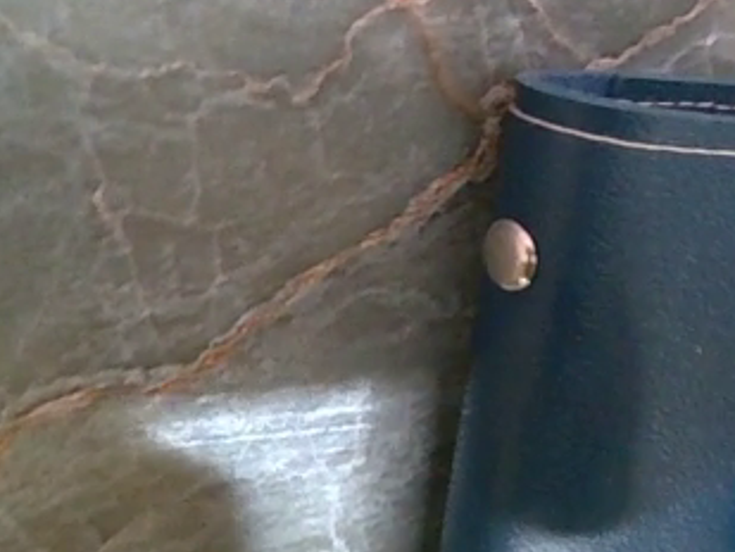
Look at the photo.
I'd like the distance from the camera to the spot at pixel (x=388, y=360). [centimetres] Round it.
approx. 10 cm
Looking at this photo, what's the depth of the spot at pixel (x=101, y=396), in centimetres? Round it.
approx. 9 cm
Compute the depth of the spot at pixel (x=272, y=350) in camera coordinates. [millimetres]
approx. 91 mm
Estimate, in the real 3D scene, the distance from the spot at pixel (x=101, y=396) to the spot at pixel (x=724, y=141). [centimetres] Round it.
approx. 6 cm
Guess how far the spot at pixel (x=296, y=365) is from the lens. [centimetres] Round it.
approx. 9 cm
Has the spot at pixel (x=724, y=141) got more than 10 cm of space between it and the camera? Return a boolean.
false
